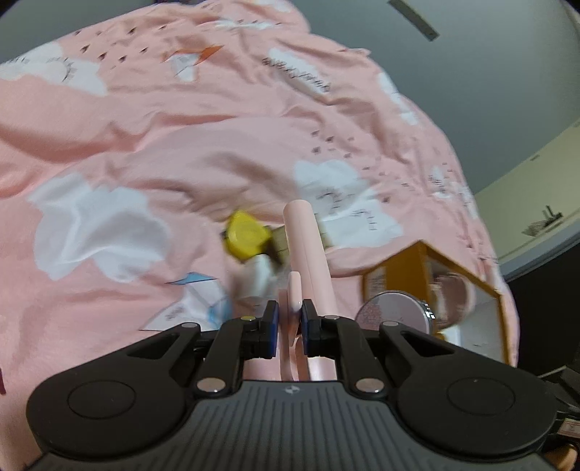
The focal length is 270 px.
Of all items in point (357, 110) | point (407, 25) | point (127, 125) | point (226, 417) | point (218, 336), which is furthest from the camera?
point (407, 25)

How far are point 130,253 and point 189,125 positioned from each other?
0.204 metres

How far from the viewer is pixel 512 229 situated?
5.829 ft

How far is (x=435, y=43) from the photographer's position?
4.471 ft

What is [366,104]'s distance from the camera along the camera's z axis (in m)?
0.602

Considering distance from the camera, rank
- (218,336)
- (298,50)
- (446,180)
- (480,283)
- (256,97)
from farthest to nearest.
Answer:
(446,180), (298,50), (256,97), (480,283), (218,336)

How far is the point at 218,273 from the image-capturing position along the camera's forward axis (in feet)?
0.947

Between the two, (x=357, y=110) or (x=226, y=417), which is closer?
(x=226, y=417)

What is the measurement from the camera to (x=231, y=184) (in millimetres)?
318

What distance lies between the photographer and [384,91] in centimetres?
64.3

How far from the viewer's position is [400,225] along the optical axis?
0.503 metres

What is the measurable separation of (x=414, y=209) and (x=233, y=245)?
0.414m

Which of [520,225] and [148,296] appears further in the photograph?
[520,225]

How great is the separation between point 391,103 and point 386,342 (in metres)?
0.739

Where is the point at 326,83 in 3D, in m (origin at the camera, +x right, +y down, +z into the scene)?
(0.085, -0.386, 0.575)

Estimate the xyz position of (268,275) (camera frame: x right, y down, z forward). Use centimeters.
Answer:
(-2.7, 3.9, 31.5)

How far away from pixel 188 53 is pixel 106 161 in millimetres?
311

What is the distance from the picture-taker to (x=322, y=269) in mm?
181

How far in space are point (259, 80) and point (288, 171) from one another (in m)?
0.259

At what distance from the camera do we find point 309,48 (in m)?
0.543

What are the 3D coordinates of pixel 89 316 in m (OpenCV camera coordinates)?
(-0.137, 0.050, 0.141)

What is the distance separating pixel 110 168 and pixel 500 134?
269.4cm

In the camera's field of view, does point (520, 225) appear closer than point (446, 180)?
No
